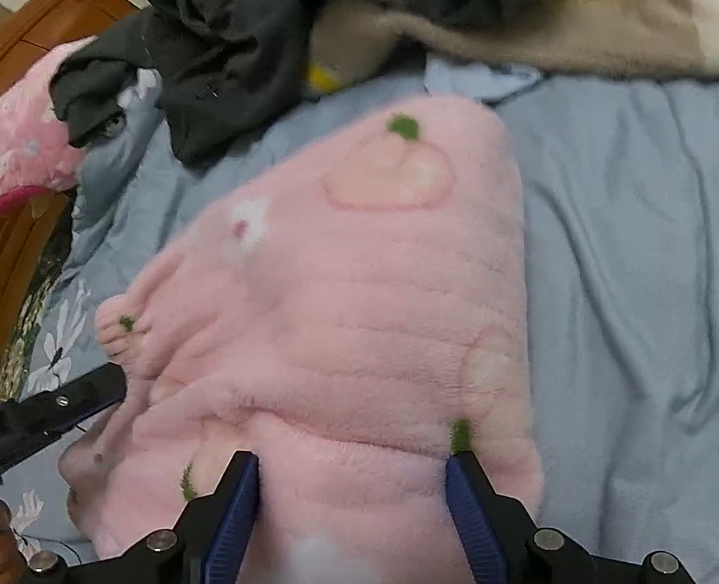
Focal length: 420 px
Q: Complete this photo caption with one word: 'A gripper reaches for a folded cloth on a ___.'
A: Bed
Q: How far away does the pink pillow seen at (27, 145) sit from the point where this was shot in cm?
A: 46.2 cm
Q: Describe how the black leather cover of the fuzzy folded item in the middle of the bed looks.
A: The folded item is not black leather but soft, fuzzy pink fabric.
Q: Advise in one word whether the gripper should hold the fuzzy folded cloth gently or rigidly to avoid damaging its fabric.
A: Gently
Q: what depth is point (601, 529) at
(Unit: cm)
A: 11.9 cm
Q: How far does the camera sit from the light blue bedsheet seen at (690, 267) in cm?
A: 13.3 cm
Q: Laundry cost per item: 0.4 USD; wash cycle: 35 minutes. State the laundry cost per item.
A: The laundry cost per item is 0.4 USD.
